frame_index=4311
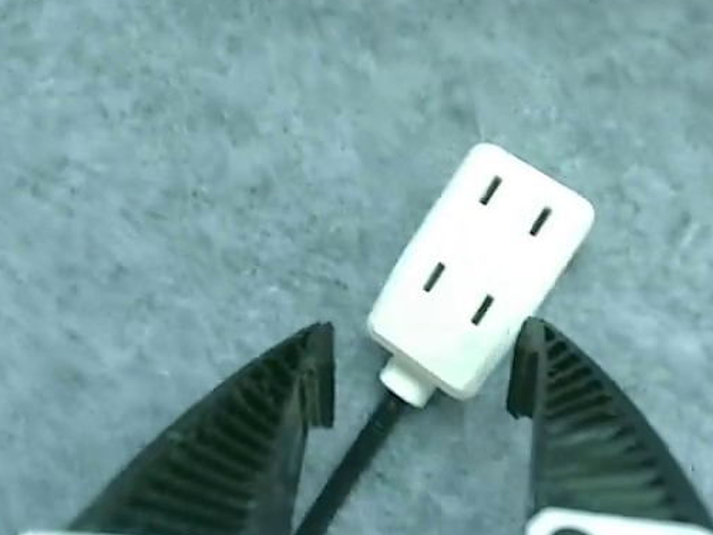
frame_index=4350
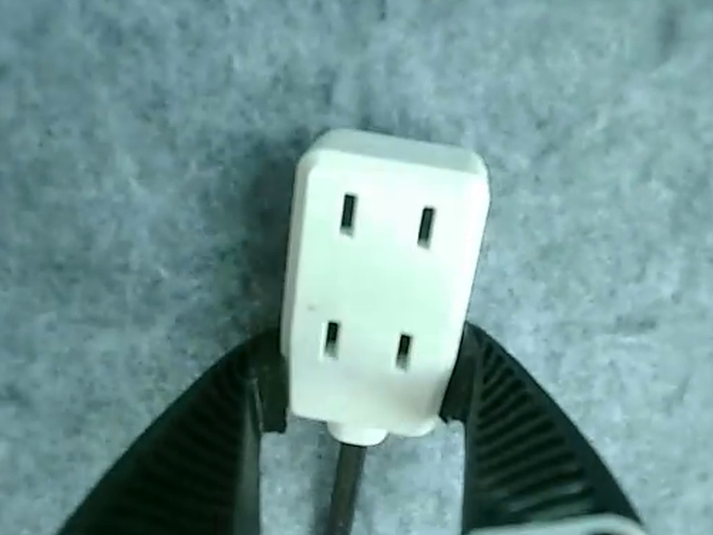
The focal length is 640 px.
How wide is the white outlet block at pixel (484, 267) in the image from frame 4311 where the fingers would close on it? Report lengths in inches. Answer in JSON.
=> {"result_in": 1.1}
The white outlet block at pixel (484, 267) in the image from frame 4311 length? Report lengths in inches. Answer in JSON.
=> {"result_in": 2.2}
